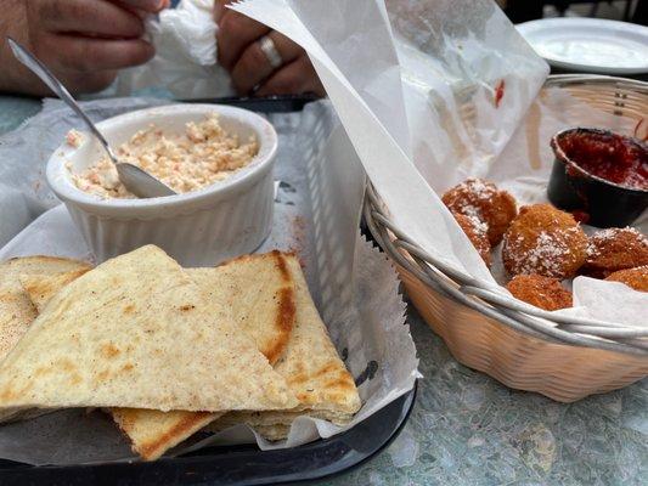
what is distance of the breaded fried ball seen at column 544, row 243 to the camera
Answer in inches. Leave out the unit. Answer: 15.1
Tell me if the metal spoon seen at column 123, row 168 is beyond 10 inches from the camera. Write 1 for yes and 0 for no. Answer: 1
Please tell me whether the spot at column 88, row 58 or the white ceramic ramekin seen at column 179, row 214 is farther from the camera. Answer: spot at column 88, row 58
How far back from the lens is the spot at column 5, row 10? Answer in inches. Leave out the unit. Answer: 21.0
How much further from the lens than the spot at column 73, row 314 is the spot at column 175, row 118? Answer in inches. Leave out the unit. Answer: 4.7
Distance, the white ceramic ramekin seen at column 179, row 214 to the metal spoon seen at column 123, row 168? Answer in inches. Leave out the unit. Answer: 1.5
